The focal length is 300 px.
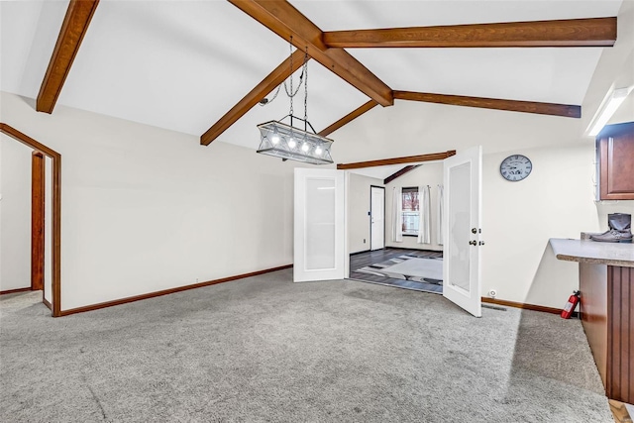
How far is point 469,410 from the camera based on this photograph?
1.89 meters

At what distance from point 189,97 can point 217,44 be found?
1014 millimetres

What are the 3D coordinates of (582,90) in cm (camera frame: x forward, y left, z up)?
(316, -276, 126)

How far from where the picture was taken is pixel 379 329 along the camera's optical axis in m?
3.16

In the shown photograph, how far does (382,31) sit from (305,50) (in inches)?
31.3

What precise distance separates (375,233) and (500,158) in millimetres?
5590

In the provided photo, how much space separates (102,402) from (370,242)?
305 inches

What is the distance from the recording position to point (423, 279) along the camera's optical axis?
5340 mm

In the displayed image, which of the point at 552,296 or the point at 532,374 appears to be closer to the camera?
the point at 532,374

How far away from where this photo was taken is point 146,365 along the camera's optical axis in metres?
2.45

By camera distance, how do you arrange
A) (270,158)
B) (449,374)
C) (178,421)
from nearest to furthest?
(178,421) → (449,374) → (270,158)

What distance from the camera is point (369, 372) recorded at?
232cm

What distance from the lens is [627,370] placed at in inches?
77.4

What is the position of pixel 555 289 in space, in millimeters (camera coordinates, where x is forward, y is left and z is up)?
(3650, -2858, -939)

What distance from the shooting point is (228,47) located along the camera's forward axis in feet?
11.0

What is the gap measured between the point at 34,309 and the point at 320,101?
4804 millimetres

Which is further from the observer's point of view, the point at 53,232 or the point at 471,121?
the point at 471,121

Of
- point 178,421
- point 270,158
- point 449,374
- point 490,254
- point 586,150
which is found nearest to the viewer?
point 178,421

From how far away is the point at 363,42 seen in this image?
9.78 feet

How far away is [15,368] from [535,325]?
482cm

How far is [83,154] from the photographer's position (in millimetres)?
3682

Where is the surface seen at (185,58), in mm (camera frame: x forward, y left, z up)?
(3393, 1463, 1701)
